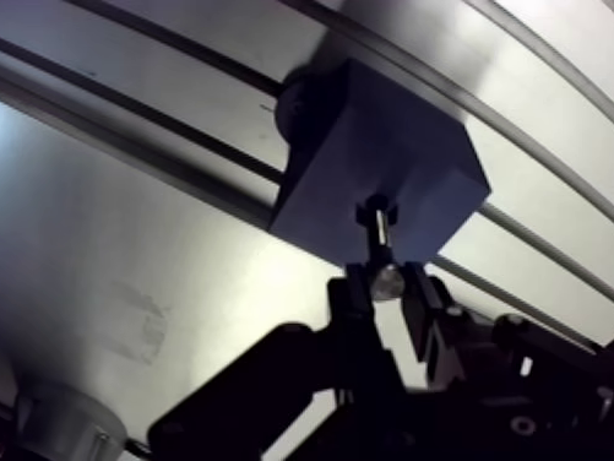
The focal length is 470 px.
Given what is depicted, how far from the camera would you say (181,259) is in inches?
12.50

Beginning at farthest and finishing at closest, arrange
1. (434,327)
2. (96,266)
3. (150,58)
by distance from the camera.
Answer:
(96,266), (150,58), (434,327)

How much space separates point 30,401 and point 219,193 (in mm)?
366

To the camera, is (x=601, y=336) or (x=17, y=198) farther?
(x=601, y=336)

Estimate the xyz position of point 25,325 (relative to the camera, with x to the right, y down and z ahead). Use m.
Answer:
(-0.278, 0.093, 0.397)

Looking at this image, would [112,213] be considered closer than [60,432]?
Yes

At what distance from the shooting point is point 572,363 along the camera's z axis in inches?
4.25

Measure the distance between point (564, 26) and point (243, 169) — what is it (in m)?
0.205

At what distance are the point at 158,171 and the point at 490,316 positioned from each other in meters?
0.261

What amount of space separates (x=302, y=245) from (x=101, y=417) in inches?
15.11

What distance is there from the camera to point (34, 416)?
1.391 feet

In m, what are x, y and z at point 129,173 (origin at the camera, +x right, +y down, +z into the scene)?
(-0.110, -0.036, 0.277)

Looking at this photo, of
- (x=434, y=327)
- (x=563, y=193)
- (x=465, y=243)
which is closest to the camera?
(x=434, y=327)

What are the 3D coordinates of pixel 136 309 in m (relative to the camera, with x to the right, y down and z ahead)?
(-0.136, 0.063, 0.357)

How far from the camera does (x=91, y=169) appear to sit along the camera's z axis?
0.914 ft

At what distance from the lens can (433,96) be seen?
0.241 meters

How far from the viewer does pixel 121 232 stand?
30.9 centimetres

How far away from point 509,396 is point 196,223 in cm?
24.0

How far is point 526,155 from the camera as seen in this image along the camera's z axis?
0.832 feet

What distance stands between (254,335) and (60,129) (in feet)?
0.683

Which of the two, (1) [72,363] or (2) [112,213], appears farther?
(1) [72,363]

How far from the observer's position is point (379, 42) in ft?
0.757

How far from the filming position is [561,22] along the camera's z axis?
0.204 m
